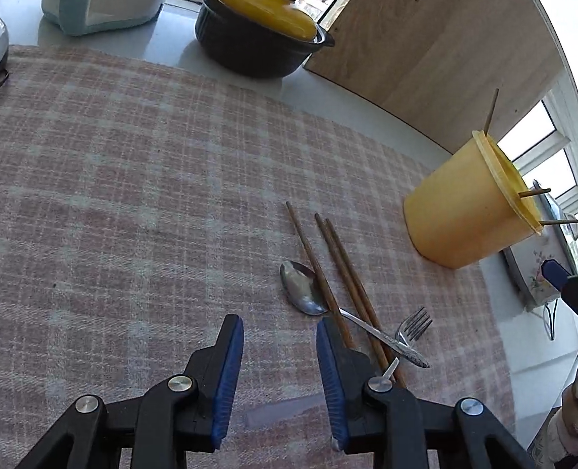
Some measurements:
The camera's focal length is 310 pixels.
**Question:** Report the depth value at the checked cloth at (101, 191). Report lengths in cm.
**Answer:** About 18 centimeters

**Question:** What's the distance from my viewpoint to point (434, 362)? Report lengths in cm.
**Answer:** About 28 centimeters

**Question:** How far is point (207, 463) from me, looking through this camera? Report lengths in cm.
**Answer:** About 14 centimeters

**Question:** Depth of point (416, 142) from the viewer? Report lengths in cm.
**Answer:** About 55 centimeters

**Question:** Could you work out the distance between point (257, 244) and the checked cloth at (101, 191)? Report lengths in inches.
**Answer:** About 5 inches

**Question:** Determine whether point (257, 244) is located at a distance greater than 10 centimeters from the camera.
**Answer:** Yes

